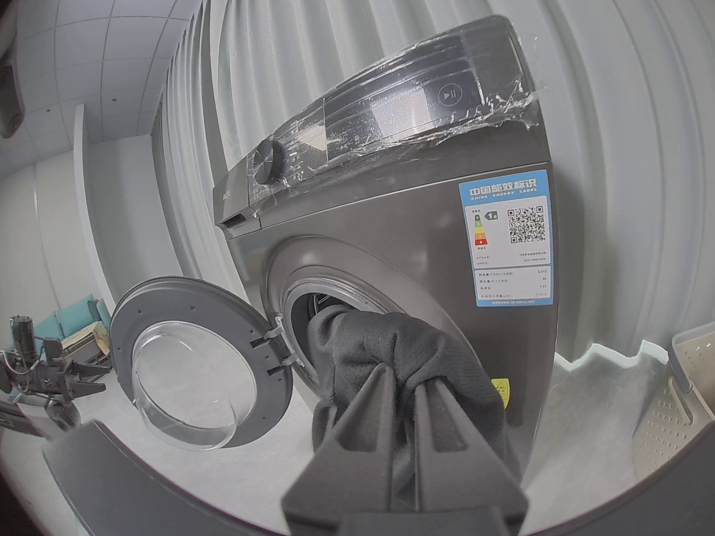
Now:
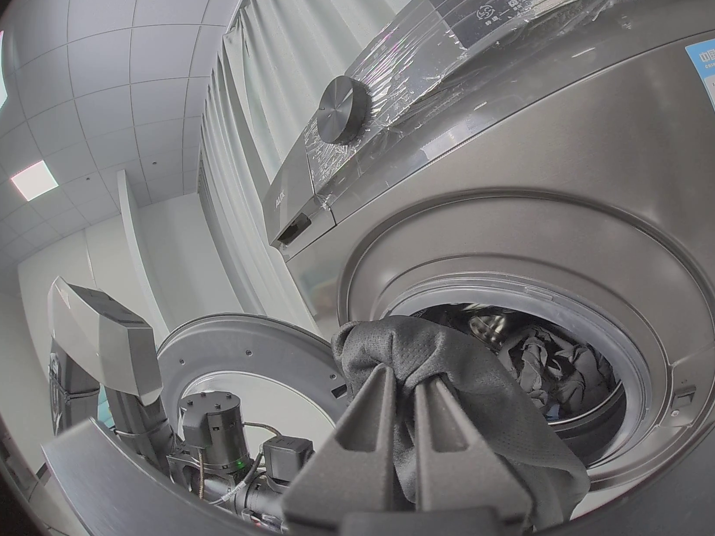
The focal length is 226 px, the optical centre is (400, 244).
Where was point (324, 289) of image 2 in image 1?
[253, 263]
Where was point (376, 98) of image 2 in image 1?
[288, 163]
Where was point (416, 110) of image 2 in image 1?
[306, 183]
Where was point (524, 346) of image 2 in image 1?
hidden
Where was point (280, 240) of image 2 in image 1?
[224, 224]
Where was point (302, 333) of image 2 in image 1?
[235, 299]
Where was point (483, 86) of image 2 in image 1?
[338, 182]
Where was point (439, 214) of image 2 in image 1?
[317, 241]
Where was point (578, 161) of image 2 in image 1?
[378, 237]
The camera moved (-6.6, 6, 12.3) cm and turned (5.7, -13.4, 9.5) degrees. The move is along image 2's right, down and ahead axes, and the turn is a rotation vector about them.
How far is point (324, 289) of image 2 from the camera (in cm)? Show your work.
In image 1: (253, 263)
Lens distortion: too large to triangulate
Depth by eye: about 32.1 cm
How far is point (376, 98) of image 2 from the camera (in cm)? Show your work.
In image 1: (288, 163)
Lens distortion: too large to triangulate
Depth by eye: about 15.5 cm
